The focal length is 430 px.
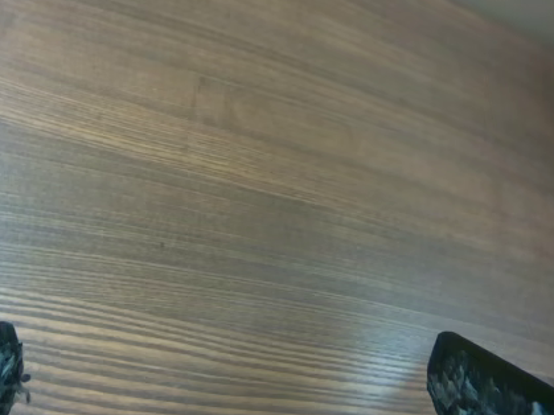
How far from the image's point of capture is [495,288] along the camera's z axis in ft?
1.557

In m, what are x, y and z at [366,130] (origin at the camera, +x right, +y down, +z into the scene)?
(0.094, -0.083, 0.469)

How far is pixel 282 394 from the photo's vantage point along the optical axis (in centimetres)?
32.9

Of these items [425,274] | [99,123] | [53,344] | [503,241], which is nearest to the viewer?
[53,344]

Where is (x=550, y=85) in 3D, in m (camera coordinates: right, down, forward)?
(0.409, -0.185, 0.685)

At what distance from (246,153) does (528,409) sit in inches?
13.12

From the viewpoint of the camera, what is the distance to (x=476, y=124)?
0.563 meters

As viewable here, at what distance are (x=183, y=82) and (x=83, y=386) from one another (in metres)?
0.261

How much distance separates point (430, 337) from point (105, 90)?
364mm

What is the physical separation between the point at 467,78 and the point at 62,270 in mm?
546

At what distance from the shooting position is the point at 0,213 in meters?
0.277

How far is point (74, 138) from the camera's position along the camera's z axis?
0.318 m

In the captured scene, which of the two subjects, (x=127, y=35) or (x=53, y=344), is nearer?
(x=53, y=344)

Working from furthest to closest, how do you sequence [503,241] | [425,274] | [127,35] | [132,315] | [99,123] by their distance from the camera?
1. [503,241]
2. [425,274]
3. [127,35]
4. [99,123]
5. [132,315]

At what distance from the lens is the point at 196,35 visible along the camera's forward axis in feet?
1.340

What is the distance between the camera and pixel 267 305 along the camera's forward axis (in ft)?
1.139

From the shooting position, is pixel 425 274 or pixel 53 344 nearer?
pixel 53 344

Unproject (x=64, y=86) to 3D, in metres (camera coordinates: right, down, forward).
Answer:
(-0.173, -0.098, 0.328)

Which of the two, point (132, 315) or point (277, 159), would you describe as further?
point (277, 159)

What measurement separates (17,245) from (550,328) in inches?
20.70

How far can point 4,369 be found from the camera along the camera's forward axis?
0.276ft

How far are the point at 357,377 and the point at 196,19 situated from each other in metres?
0.362

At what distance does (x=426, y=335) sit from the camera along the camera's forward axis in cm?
41.2
